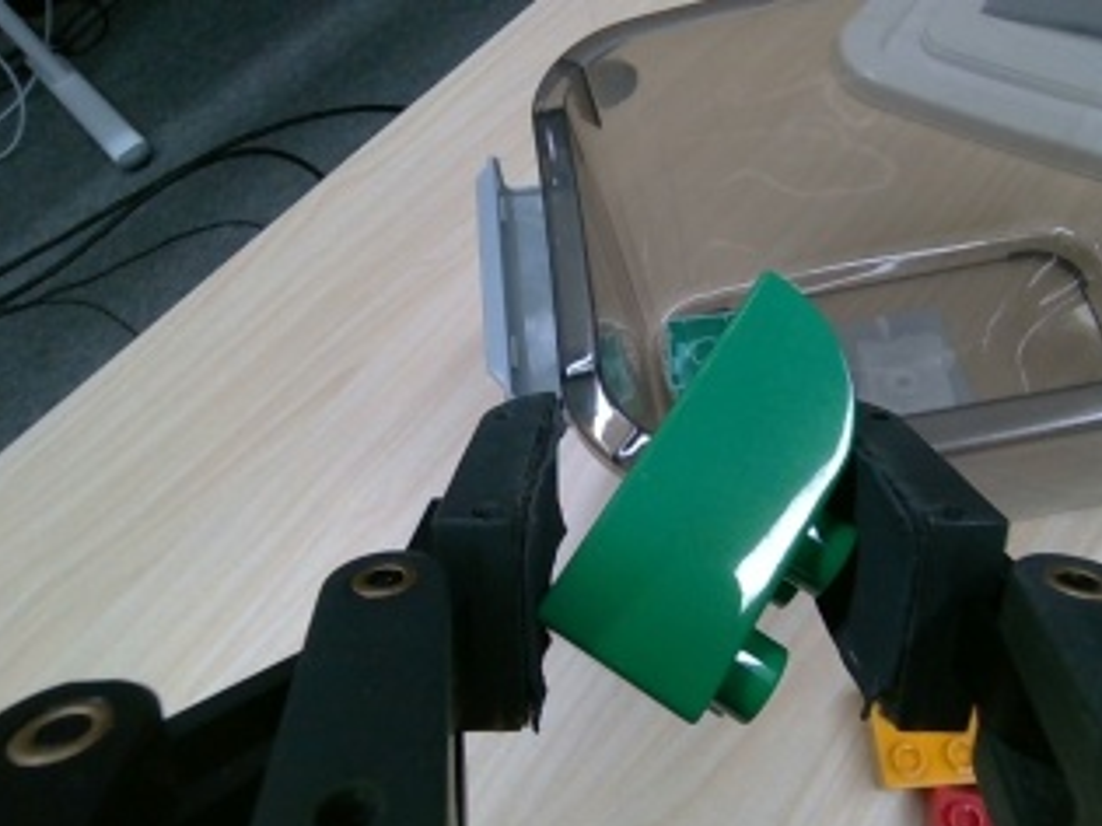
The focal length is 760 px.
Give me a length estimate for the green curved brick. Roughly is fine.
0.05 m end to end.
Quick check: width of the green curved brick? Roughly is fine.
Somewhere near 0.03 m.
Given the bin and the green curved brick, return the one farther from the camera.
Farther: the bin
